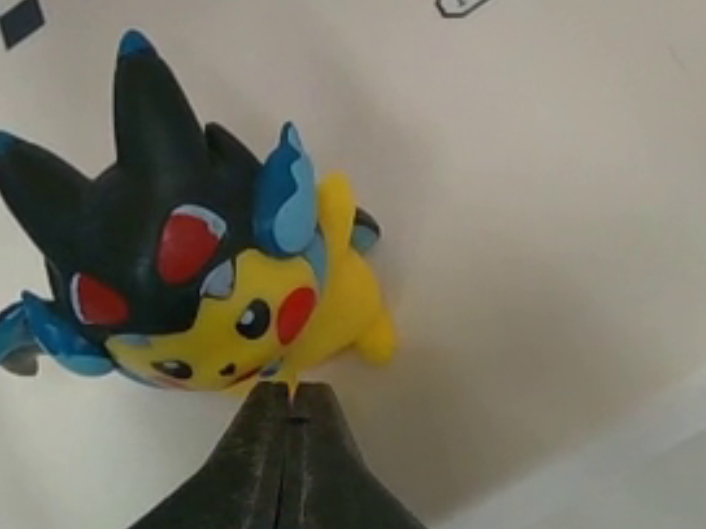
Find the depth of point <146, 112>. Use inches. 5.1 in
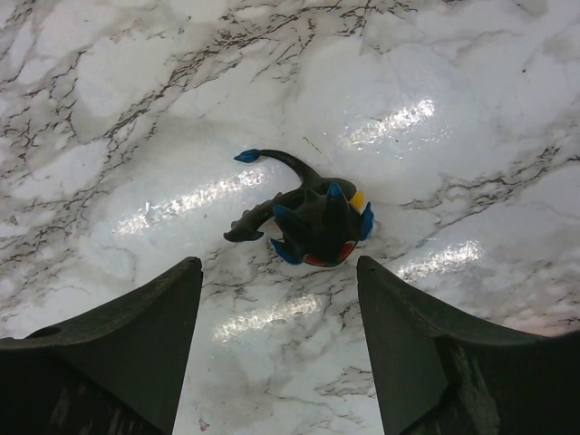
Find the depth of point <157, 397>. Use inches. 3.9 in
